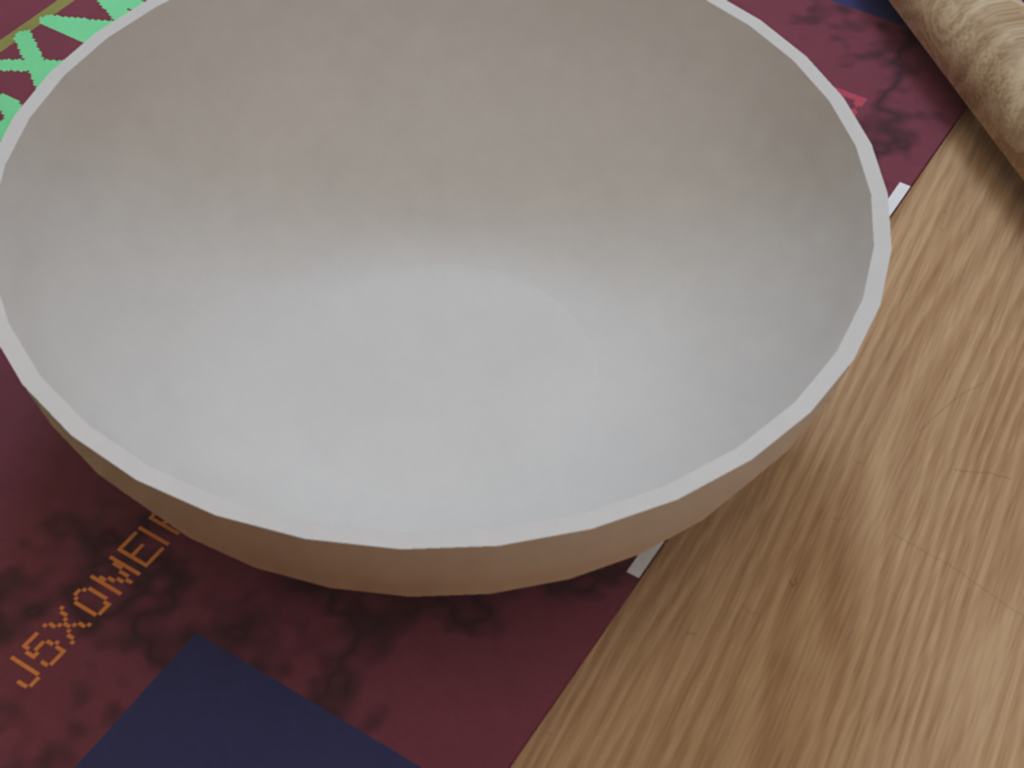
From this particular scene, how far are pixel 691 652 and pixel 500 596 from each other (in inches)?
1.43

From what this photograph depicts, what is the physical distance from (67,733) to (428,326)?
0.110 metres

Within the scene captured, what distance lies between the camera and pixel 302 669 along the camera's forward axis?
271 mm

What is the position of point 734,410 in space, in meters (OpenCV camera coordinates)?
(0.042, 0.005, 0.288)

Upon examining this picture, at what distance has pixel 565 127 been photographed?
338mm

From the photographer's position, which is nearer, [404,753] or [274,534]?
[274,534]

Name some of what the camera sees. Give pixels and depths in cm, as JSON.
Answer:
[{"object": "bowl", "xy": [436, 275], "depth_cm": 33.2}]

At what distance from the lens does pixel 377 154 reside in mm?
340

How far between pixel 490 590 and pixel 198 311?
0.106 meters

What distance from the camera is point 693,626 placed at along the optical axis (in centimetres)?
28.1

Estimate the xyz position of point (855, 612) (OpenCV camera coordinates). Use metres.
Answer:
(0.064, 0.042, 0.283)

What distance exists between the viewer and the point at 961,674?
275 mm

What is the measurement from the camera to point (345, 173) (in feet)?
1.110

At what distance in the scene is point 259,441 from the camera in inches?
11.76

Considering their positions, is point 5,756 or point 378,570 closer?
point 378,570

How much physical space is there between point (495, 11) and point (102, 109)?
0.287ft

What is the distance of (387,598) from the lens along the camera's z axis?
0.281 m
